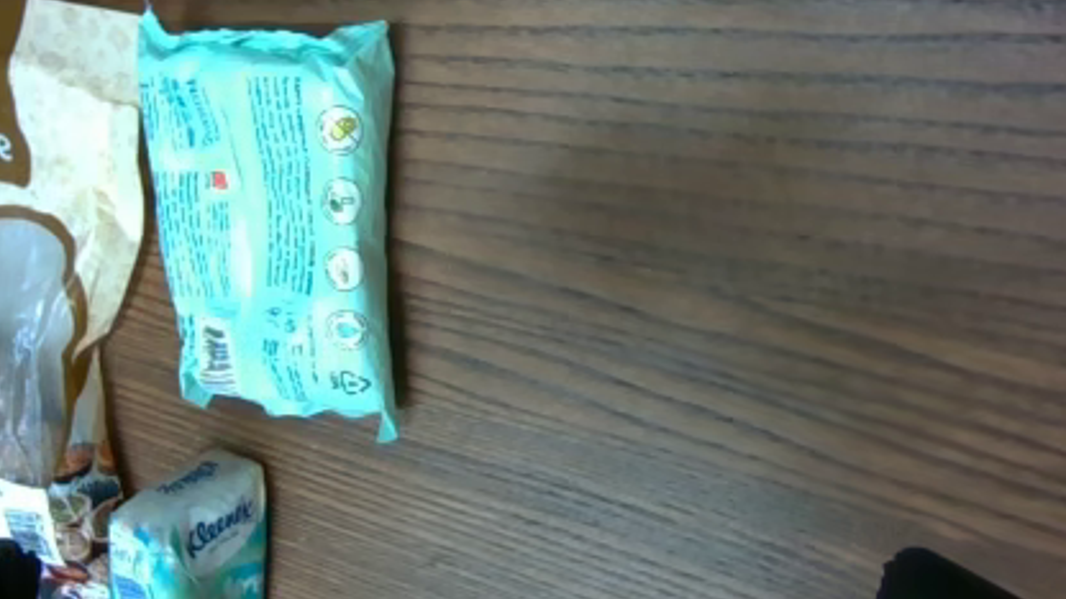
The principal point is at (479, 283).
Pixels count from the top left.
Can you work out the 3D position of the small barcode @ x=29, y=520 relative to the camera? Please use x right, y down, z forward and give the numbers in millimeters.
(-160, 85, 294)
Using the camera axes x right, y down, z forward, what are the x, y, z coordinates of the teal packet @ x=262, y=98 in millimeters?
(-59, -50, 225)
